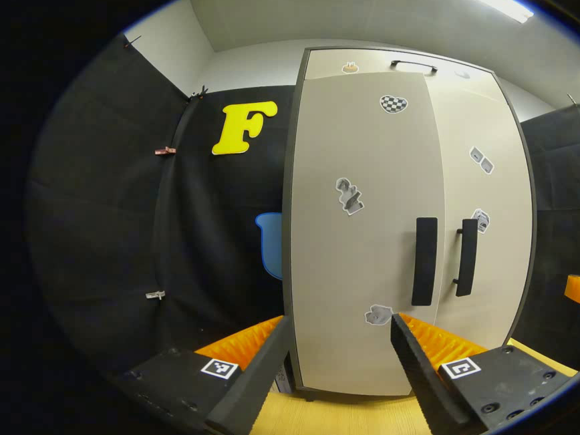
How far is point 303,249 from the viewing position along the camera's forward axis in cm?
34.5

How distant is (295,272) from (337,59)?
22.70 inches

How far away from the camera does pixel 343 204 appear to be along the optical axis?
320 millimetres

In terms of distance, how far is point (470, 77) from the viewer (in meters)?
0.27

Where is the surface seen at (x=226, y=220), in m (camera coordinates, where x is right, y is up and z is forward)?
(-0.277, -0.013, 0.894)

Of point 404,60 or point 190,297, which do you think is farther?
point 190,297

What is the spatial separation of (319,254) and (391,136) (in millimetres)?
247

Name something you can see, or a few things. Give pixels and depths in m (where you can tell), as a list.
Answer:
- beige cabinet [382, 61]: 0.370 m
- wooden tabletop [349, 422]

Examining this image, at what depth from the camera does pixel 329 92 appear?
0.35m

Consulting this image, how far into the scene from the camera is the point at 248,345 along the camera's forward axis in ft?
0.34

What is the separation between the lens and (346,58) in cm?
39.5

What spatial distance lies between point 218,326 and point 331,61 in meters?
1.21

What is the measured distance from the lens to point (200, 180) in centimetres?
91.0

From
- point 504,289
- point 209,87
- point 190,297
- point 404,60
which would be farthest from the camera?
point 209,87

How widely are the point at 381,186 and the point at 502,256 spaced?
28.3cm

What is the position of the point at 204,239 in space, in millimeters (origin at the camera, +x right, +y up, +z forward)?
(-379, -106, 885)

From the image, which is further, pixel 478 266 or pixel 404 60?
pixel 404 60

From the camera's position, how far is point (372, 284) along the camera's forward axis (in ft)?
0.95
